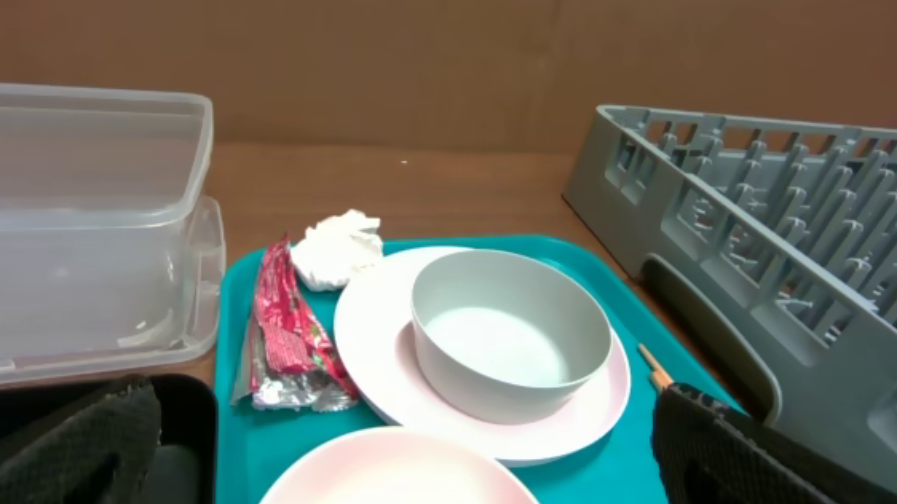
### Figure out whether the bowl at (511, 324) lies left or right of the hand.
right

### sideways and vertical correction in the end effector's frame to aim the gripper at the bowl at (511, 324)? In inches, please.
2.8 inches right and 6.0 inches down

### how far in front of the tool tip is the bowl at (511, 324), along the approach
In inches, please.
8.7 inches

